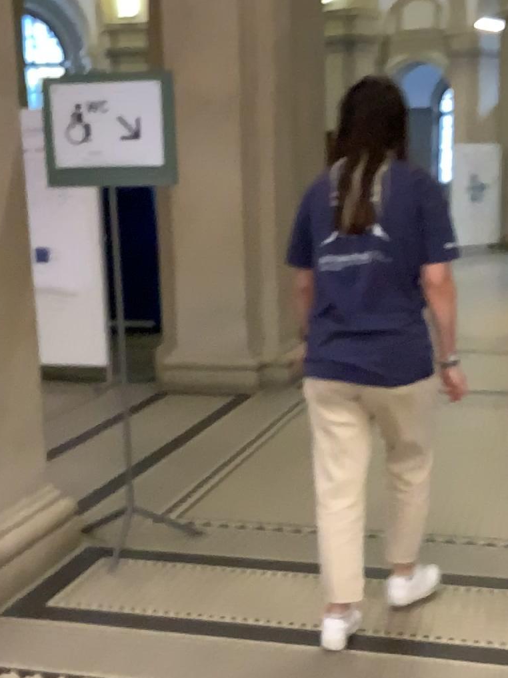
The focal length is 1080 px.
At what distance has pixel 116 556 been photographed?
4138 mm

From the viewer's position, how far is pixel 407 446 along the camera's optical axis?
3.36 metres

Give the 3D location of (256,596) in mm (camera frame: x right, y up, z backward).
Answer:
(9, -900, -3721)

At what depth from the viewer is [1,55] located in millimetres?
3934

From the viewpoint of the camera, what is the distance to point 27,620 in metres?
3.57

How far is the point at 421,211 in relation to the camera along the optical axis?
10.3ft

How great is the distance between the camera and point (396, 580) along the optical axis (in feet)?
11.6

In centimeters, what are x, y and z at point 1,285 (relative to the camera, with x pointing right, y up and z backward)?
(-92, 19, -397)

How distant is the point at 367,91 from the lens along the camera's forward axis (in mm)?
3280

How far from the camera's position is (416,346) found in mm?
3134

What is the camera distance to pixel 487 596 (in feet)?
12.1
